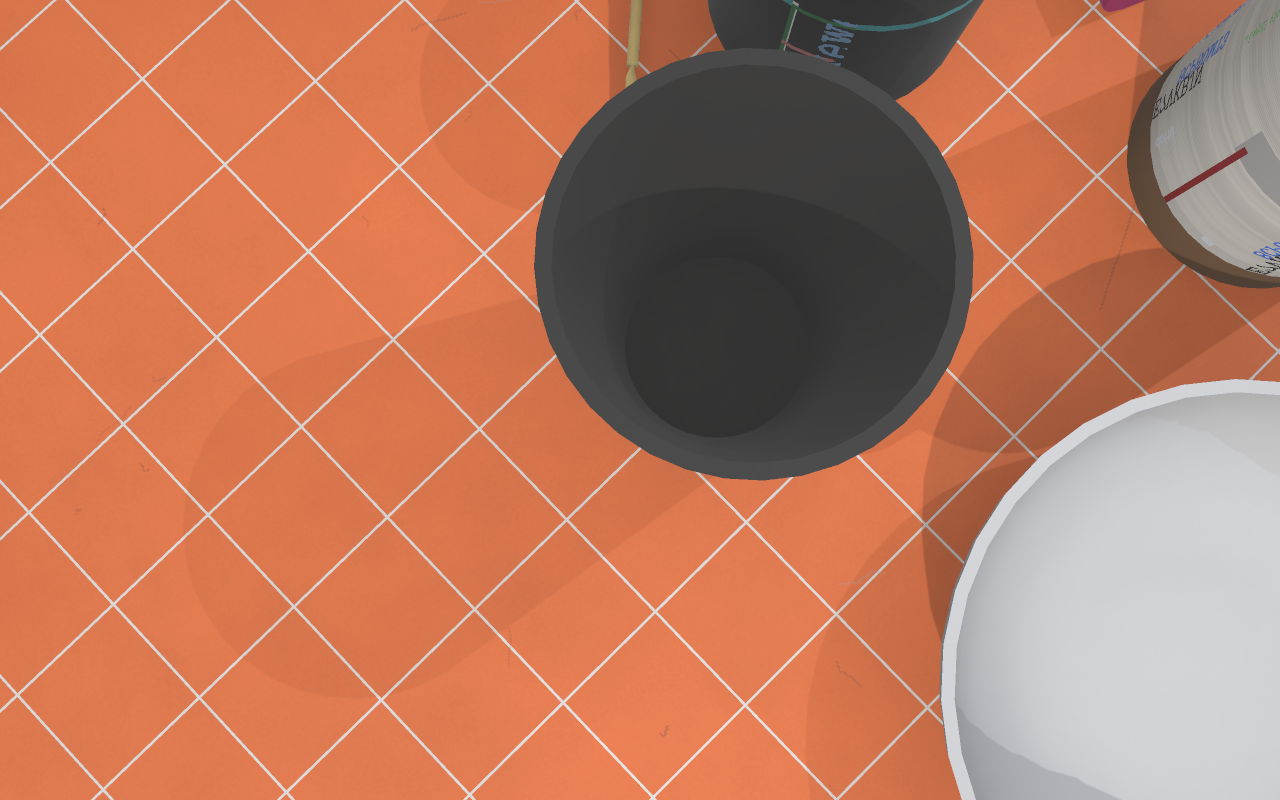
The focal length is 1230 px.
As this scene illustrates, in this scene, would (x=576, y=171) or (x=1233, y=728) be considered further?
(x=1233, y=728)

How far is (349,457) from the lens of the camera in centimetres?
31.4

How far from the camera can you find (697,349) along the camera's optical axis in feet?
1.027

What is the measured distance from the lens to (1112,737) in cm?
30.3

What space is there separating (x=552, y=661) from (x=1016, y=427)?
13.3 cm

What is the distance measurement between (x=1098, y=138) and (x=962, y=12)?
7.5 cm

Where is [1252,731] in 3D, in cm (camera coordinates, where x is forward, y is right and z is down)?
(30.4, 15.2, 8.2)

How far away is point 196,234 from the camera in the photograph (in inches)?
12.60

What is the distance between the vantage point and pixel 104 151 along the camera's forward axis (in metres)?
0.322

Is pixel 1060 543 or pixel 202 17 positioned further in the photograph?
pixel 202 17

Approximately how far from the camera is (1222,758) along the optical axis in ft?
0.994

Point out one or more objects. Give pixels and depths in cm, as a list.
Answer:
- cup [753, 264]: 31.5 cm

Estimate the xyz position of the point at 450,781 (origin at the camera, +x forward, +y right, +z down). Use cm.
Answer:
(30.6, -4.7, 9.5)

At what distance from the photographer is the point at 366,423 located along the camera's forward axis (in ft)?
1.034

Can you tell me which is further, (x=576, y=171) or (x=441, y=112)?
(x=441, y=112)

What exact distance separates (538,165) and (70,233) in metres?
0.123

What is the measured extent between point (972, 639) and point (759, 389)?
0.080 m

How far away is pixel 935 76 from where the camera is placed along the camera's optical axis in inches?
12.76
